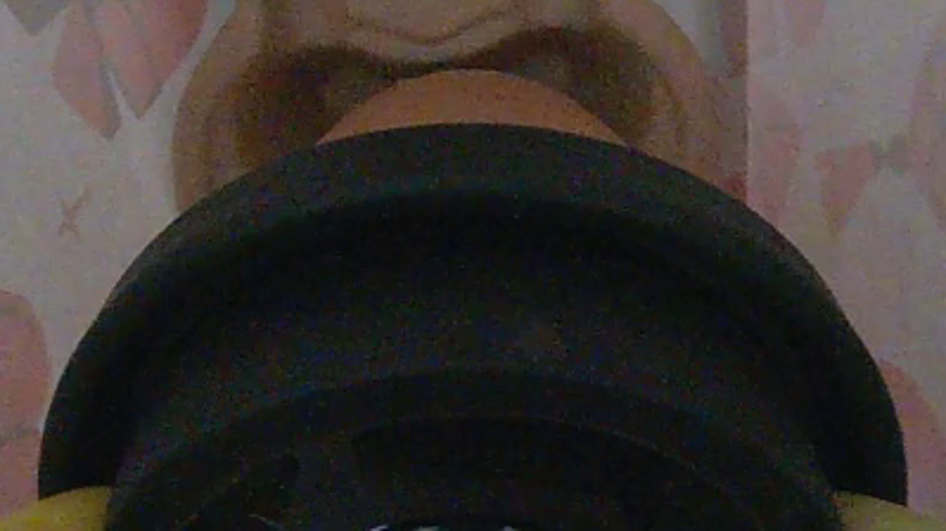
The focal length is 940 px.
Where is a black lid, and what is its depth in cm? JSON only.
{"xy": [475, 420], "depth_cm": 6.9}
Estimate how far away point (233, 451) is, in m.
0.069
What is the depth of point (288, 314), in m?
0.074
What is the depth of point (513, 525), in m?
0.073
